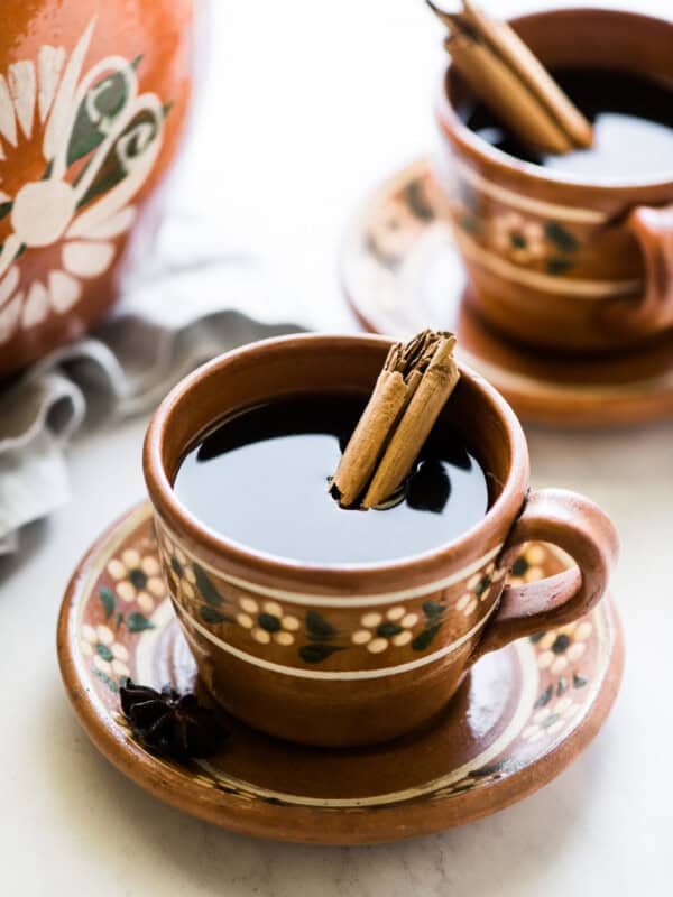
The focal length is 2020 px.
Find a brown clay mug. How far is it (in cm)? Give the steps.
Pixel: (376, 608)
Edges: (157, 530), (591, 604)
Apparent span = √((591 - 157)² + (604 - 530)²) = 440 px
Real span ≈ 11.0 cm
Depth = focal length × real span / apparent span = 2020 × 11.0 / 440 = 50.5 cm
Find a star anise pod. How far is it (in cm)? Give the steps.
Pixel: (171, 722)
Edges: (119, 695), (220, 746)
Apparent span = √((220 - 119)² + (746 - 695)²) = 113 px
Real span ≈ 2.9 cm
Depth = focal length × real span / apparent span = 2020 × 2.9 / 113 = 51.8 cm
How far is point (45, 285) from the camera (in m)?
0.604
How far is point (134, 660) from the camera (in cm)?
55.0
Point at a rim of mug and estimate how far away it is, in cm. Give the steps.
Pixel: (311, 569)
Edges: (143, 464), (523, 501)
Apparent span = √((523 - 143)² + (501 - 464)²) = 382 px
Real span ≈ 9.3 cm
Depth = focal length × real span / apparent span = 2020 × 9.3 / 382 = 49.2 cm
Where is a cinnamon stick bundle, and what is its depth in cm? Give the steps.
Pixel: (396, 419)
Edges: (351, 505), (441, 332)
Apparent span = √((441 - 351)² + (505 - 332)²) = 195 px
Real span ≈ 5.1 cm
Depth = focal length × real span / apparent span = 2020 × 5.1 / 195 = 52.8 cm
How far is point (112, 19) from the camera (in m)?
0.562
